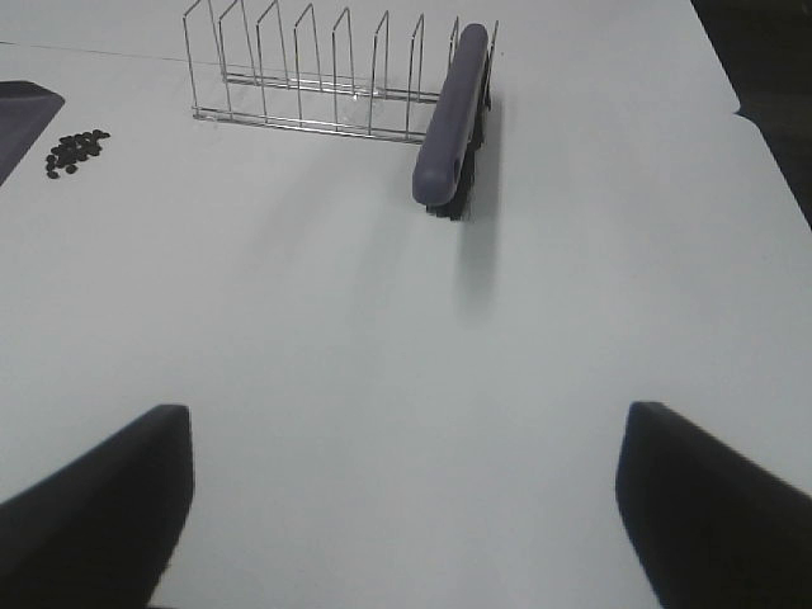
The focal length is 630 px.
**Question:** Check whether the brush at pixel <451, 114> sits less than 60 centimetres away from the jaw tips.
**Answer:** yes

